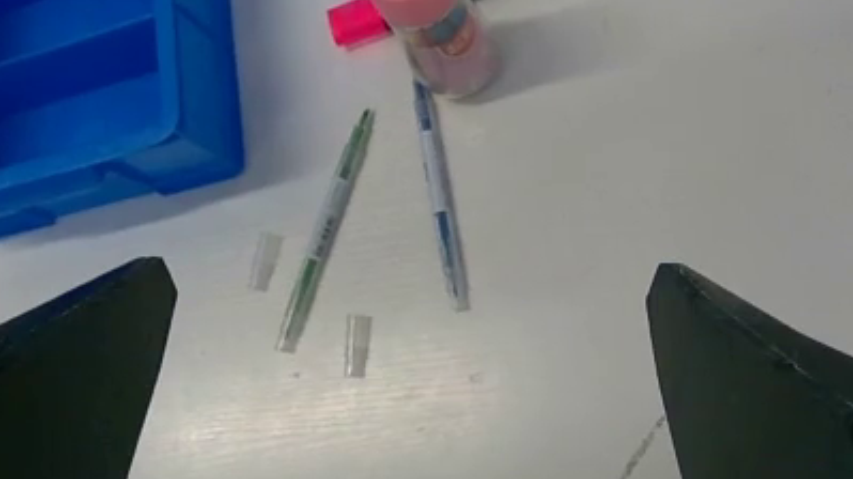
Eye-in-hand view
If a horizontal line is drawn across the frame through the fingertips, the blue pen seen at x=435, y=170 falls above it.
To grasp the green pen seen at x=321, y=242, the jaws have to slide left.
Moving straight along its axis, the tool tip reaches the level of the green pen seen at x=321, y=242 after 8 inches.
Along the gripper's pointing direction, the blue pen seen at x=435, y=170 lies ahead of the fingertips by 9 inches.
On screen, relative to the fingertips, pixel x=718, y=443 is lower.
